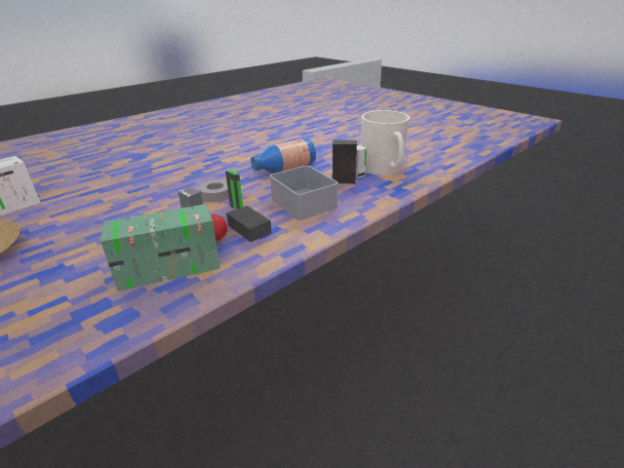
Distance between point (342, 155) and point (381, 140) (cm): 8.6 cm
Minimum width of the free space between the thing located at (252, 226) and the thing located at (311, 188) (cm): 5.9 cm
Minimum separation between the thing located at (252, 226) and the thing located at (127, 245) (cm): 5.1 cm
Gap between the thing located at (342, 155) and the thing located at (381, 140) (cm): 3.6 cm
